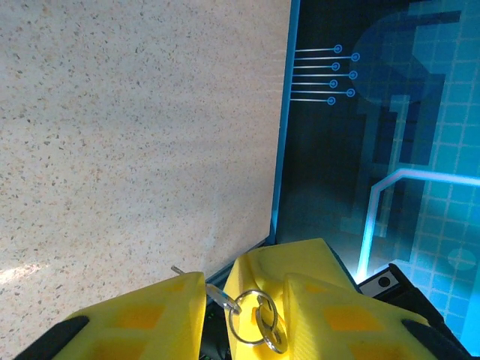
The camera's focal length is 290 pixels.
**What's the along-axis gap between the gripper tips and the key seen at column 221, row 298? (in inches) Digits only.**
0.5

